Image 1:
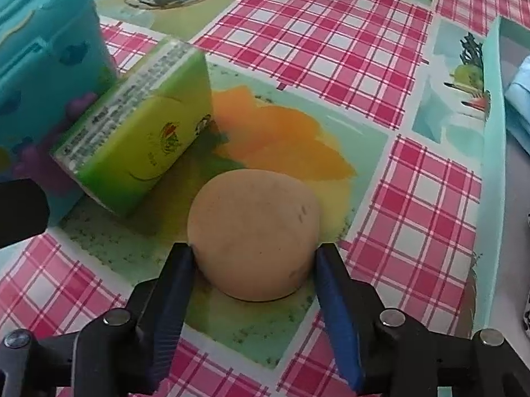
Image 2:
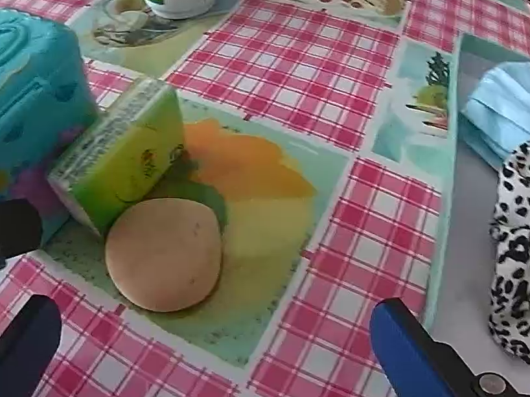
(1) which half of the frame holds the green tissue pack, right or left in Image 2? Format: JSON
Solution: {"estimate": "left"}
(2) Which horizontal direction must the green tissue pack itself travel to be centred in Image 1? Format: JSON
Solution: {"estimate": "right"}
